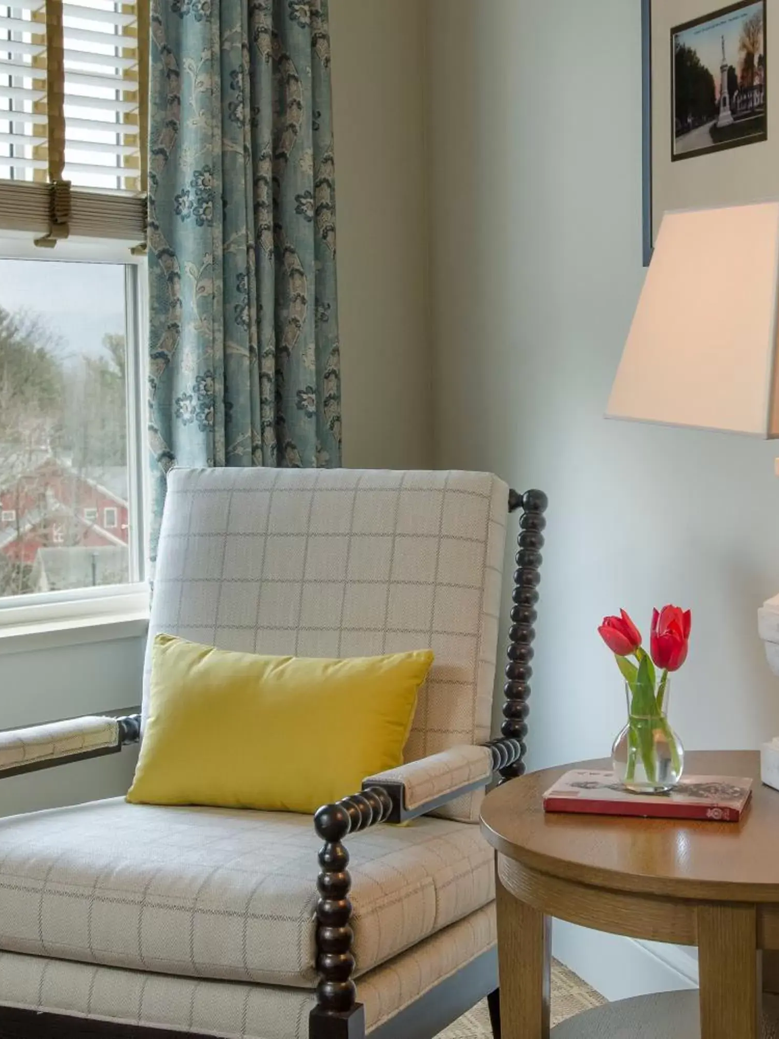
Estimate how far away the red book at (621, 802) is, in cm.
175.2
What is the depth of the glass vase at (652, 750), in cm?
177.8
